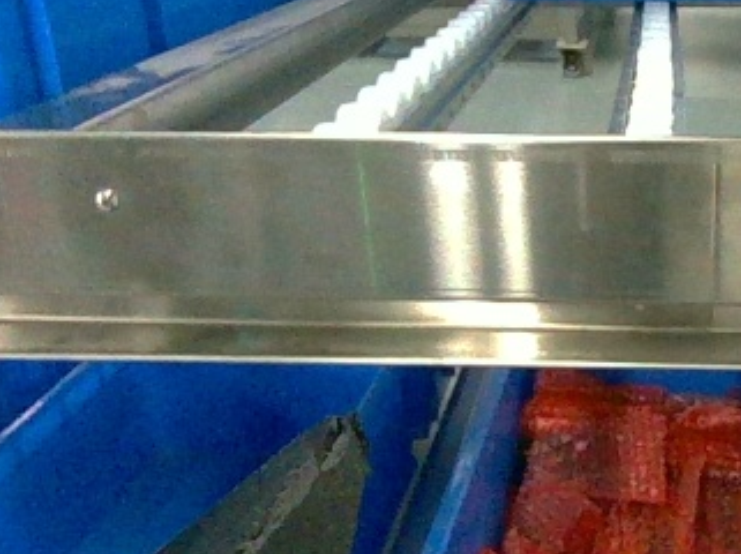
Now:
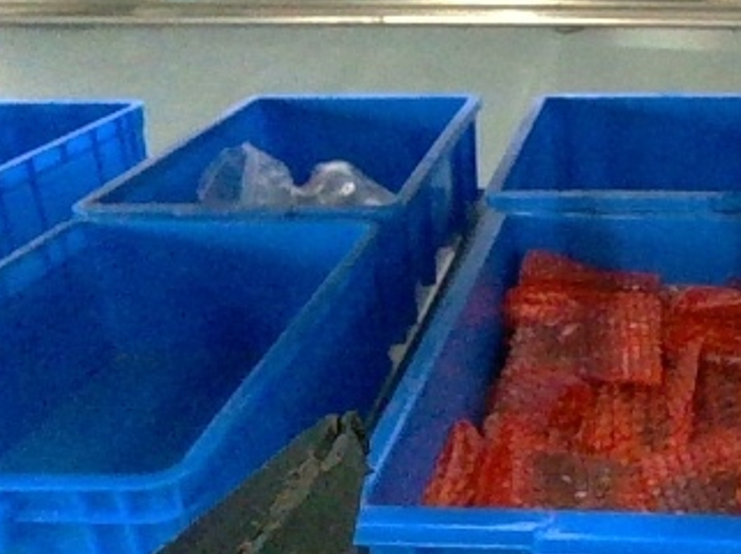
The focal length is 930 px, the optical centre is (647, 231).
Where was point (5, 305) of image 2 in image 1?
[67, 427]
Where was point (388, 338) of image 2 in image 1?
[412, 433]
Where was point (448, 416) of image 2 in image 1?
[474, 544]
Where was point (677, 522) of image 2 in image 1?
out of view
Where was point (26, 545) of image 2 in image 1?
out of view
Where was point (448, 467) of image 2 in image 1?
out of view
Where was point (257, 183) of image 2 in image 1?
hidden
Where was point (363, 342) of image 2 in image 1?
[392, 453]
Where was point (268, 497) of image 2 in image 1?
on the gripper
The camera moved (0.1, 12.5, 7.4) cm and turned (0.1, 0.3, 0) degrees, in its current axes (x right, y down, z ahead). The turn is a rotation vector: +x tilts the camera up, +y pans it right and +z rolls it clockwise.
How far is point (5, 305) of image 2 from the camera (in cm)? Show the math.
Match in image 1: (67, 427)
Lens distortion: small
Without the rotation = (67, 427) rotated by (-0.1, -0.3, 0) degrees = (60, 429)
Parallax in y = 429 - 305 = 124 px
Pixels from centre = 429 - 231 = 198 px
Depth = (focal length * move down - pixels from centre * move ahead) / parallax = (930 * 12.5 - 198 * 7.4) / 124 = (11625 - 1465.2) / 124 = 10159.8 / 124 = 81.9 cm
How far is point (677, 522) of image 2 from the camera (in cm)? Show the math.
Match in image 1: out of view, so can't triangulate
Depth by eye: about 51.1 cm
